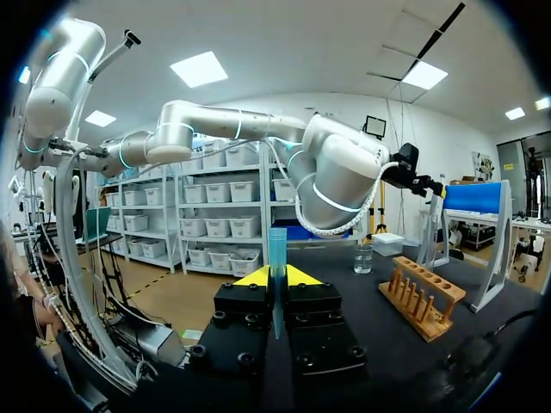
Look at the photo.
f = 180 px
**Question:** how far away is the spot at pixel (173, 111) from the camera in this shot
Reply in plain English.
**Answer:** The camera is separated from the spot at pixel (173, 111) by 0.414 m.

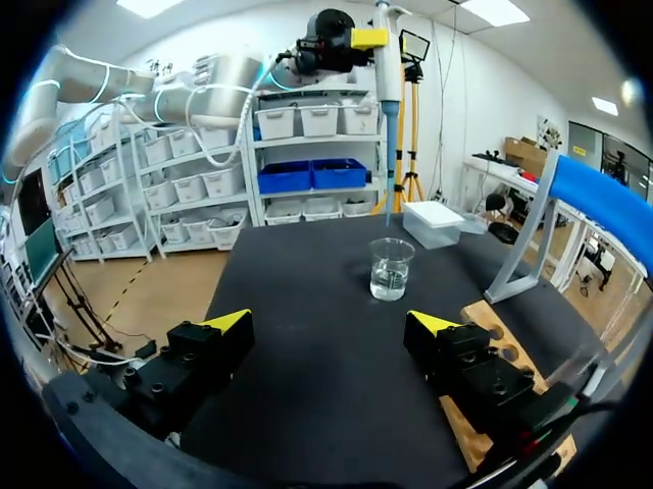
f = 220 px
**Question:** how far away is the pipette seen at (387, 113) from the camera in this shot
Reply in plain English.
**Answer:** The camera is separated from the pipette seen at (387, 113) by 0.198 m.

